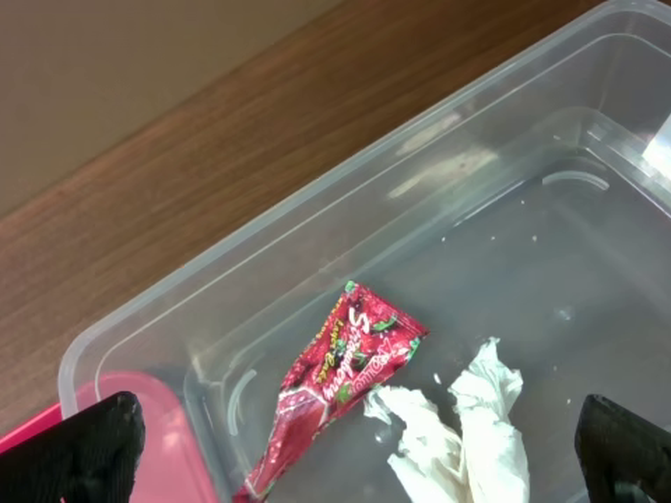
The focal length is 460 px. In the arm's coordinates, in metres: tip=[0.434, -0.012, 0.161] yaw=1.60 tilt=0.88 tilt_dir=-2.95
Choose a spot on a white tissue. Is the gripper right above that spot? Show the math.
White tissue: at (427, 463)
Spot straight below the gripper: (414, 443)
Error right in the picture: about 0.006 m
Error up in the picture: about -0.008 m
Picture right, in the arm's axes = (cos(yaw), sin(yaw)) = (cos(1.60), sin(1.60)) = (-0.029, 1.000)
Picture up, in the arm's axes = (-sin(yaw), cos(yaw)) = (-1.000, -0.029)
Move = error right * picture right + error up * picture up = 0.006 * (-0.029, 1.000) + (-0.008) * (-1.000, -0.029) = (0.008, 0.006) m
Target = tip + move = (0.434, -0.012) + (0.008, 0.006) = (0.442, -0.006) m
Distance to move = sqrt(0.008^2 + 0.006^2) = 0.010 m
Lined up (within 0.02 m)? 0.010 < 0.02, so yes
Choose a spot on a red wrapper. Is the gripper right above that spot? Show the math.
Red wrapper: at (365, 343)
Spot straight below the gripper: (414, 443)
Error right in the picture: about -0.025 m
Error up in the picture: about 0.053 m
Picture right, in the arm's axes = (cos(yaw), sin(yaw)) = (cos(1.60), sin(1.60)) = (-0.029, 1.000)
Picture up, in the arm's axes = (-sin(yaw), cos(yaw)) = (-1.000, -0.029)
Move = error right * picture right + error up * picture up = -0.025 * (-0.029, 1.000) + 0.053 * (-1.000, -0.029) = (-0.052, -0.027) m
Target = tip + move = (0.434, -0.012) + (-0.052, -0.027) = (0.382, -0.039) m
Distance to move = sqrt((-0.052)^2 + (-0.027)^2) = 0.059 m
Lined up (within 0.02 m)? 0.059 >= 0.02, so no
